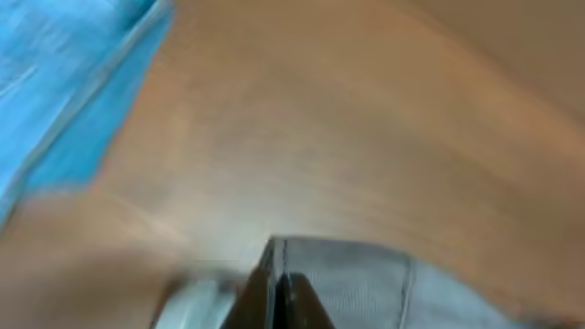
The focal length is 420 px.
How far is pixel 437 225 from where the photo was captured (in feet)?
1.438

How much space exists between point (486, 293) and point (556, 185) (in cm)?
19.3

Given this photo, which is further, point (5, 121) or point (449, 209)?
point (449, 209)

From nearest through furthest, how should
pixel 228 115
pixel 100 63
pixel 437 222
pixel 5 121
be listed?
pixel 5 121, pixel 100 63, pixel 228 115, pixel 437 222

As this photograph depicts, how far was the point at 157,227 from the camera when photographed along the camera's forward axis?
12.90 inches

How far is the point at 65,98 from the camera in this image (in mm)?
298

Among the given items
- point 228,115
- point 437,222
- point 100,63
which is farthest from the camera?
point 437,222

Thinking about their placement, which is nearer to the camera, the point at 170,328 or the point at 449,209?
the point at 170,328

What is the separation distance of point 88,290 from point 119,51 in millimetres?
180

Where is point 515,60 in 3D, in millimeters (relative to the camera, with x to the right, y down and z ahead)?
(272, -127, 505)

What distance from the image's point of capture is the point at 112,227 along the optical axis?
12.38 inches

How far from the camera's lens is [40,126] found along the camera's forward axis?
0.937ft

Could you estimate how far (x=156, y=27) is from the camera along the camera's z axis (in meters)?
0.369

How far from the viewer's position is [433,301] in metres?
0.344

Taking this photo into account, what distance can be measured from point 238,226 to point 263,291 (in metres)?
0.276

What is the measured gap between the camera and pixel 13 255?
0.284 m

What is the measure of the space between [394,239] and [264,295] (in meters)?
0.352

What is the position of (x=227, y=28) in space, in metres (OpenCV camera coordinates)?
(-0.064, -0.135, 0.403)

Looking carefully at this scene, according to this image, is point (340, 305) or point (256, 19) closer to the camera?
point (340, 305)

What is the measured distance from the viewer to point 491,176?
0.488 m

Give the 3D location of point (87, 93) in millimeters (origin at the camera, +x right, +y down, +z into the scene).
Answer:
(-157, -54, 309)

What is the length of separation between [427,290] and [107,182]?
271mm

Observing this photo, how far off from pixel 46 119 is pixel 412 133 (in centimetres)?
35.2
